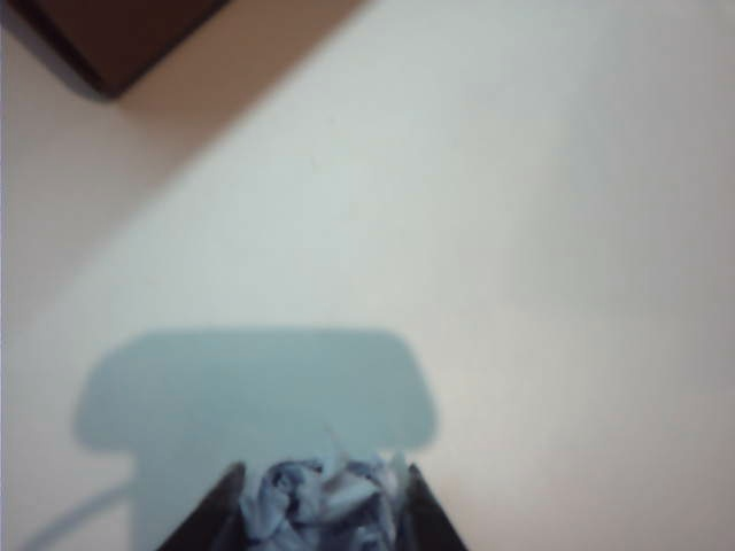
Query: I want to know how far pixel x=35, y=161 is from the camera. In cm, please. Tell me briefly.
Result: Along the camera's viewing axis, pixel x=35, y=161 is 14.1cm out.
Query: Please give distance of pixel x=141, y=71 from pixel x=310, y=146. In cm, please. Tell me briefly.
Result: Pixel x=310, y=146 lies at a distance from pixel x=141, y=71 of about 5.3cm.
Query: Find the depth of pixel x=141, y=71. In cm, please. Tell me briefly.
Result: The estimated depth of pixel x=141, y=71 from the camera is 14.6cm.
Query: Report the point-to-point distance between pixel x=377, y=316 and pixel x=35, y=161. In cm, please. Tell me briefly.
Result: The distance of pixel x=377, y=316 from pixel x=35, y=161 is about 10.2cm.
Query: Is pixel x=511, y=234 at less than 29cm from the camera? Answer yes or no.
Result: Yes
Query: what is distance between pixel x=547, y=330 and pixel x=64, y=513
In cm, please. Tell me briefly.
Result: From pixel x=547, y=330 to pixel x=64, y=513 it is 12.1cm.
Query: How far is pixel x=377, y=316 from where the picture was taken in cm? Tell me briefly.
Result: The camera sees pixel x=377, y=316 at a depth of 12.9cm.
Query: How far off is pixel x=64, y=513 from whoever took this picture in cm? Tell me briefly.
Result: The z-distance from the camera to pixel x=64, y=513 is 12.0cm.
